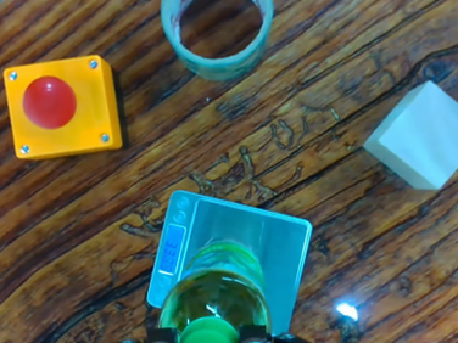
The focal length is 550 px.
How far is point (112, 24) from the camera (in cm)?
48.7
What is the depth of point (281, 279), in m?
0.474
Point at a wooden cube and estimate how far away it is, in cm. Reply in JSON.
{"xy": [424, 135], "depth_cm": 41.4}
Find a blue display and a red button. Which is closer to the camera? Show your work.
Blue display: pixel (171, 252), depth ~ 48.0 cm
Red button: pixel (61, 106), depth ~ 41.2 cm
Depths: 41.2 < 48.0
Closer: red button
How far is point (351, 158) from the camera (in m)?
0.479
